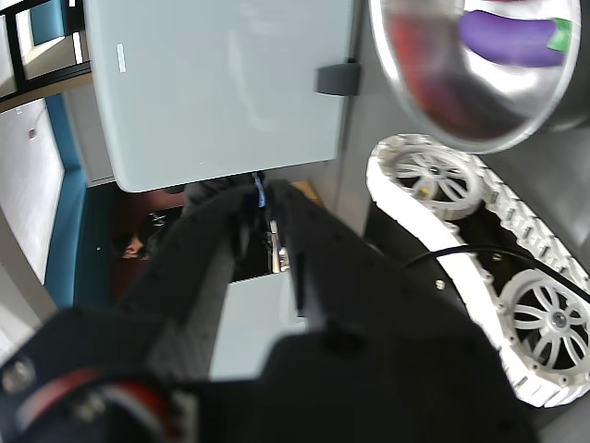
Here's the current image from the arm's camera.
Looking at this photo, is the brinjal near (512, 38) farther from the camera than the surface at (35, 239)? Yes or no? No
How far is the surface at (109, 267) to the surface at (549, 74), in m? Number only. 4.23
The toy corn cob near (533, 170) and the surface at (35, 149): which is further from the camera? Not in view
Roughly how far is the surface at (491, 55) from the surface at (23, 84) in the actual scene, in m? Number only. 3.73
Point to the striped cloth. Can't see any striped cloth
